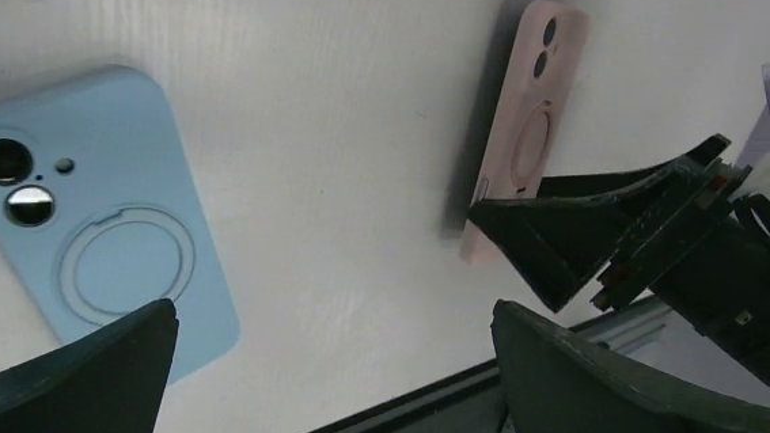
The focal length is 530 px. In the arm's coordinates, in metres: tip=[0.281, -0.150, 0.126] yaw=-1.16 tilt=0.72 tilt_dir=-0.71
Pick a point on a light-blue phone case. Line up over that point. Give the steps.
Light-blue phone case: pixel (125, 240)
Where the gripper would land: (178, 180)
Gap right in the picture ≈ -0.026 m
Gap up in the picture ≈ -0.018 m
Picture right, in the arm's axes = (cos(yaw), sin(yaw)) = (cos(-1.16), sin(-1.16)) = (0.399, -0.917)
Picture up, in the arm's axes = (-sin(yaw), cos(yaw)) = (0.917, 0.399)
Move = gap right × picture right + gap up × picture up = -0.026 × (0.399, -0.917) + (-0.018) × (0.917, 0.399) = (-0.027, 0.017) m
New position = tip + move = (0.281, -0.150) + (-0.027, 0.017) = (0.254, -0.133) m
Distance to move = √((-0.027)² + 0.017²) = 0.032 m
Already lined up (within 0.02 m)? 0.032 ≥ 0.02, so no
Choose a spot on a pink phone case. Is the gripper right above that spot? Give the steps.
Pink phone case: pixel (554, 29)
Where the gripper would land: (178, 180)
Gap right in the picture ≈ 0.223 m
Gap up in the picture ≈ 0.033 m
Picture right, in the arm's axes = (cos(yaw), sin(yaw)) = (cos(-1.16), sin(-1.16)) = (0.399, -0.917)
Picture up, in the arm's axes = (-sin(yaw), cos(yaw)) = (0.917, 0.399)
Move = gap right × picture right + gap up × picture up = 0.223 × (0.399, -0.917) + 0.033 × (0.917, 0.399) = (0.119, -0.191) m
New position = tip + move = (0.281, -0.150) + (0.119, -0.191) = (0.400, -0.341) m
Distance to move = √(0.119² + (-0.191)²) = 0.225 m
Lined up (within 0.02 m)? 0.225 ≥ 0.02, so no
